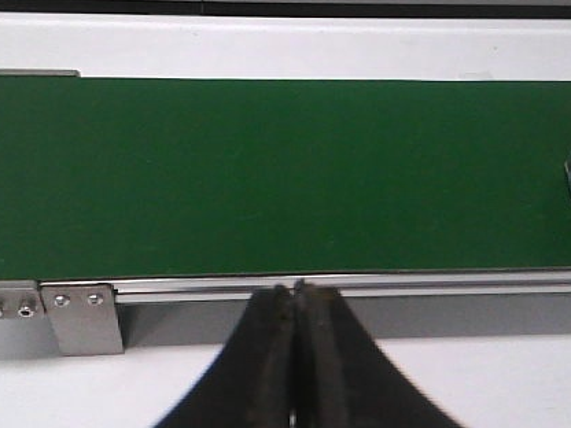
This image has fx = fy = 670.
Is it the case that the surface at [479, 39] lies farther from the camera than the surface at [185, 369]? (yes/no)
yes

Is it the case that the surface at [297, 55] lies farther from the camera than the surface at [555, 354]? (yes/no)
yes

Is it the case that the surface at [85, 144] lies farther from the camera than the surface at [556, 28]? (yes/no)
no

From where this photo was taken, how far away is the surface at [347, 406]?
roughly 7.7 cm

